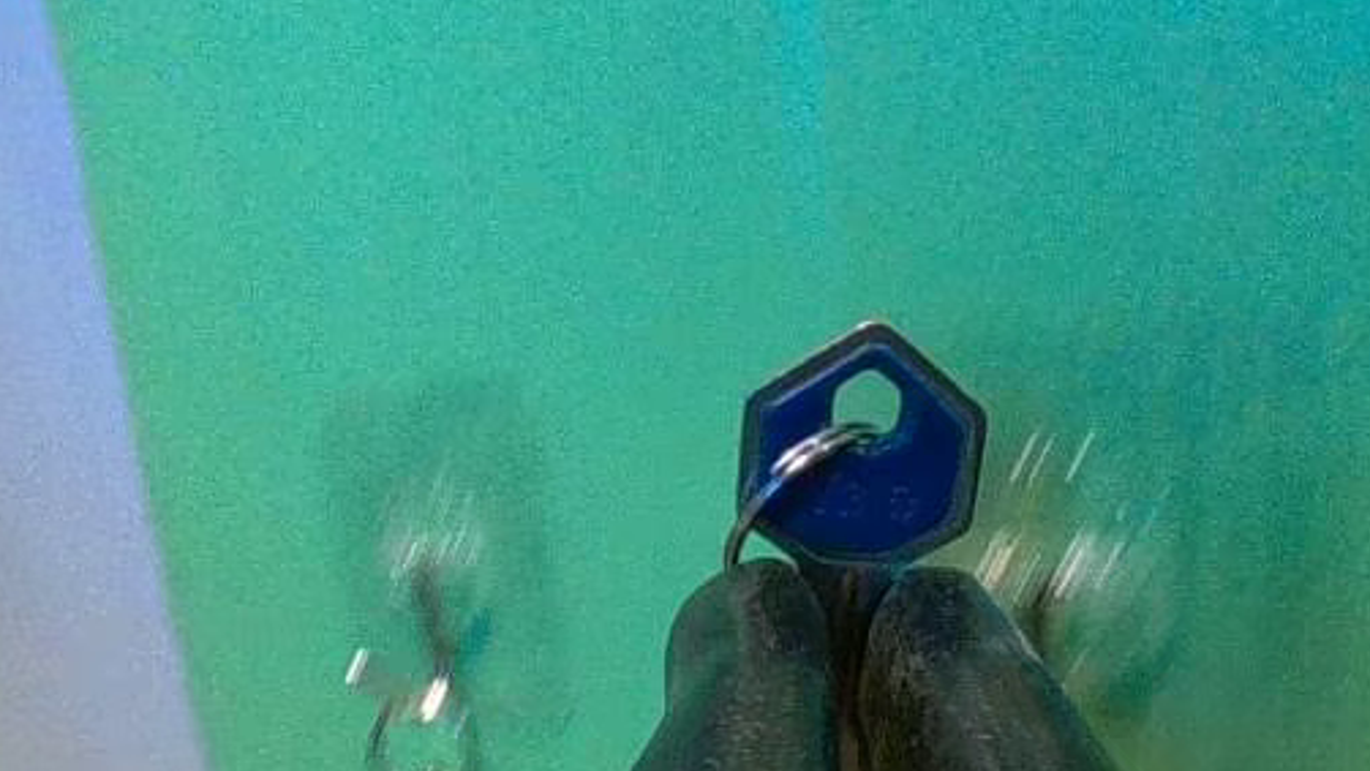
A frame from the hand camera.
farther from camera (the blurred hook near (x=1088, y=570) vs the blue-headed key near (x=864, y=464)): blurred hook
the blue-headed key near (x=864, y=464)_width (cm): 2
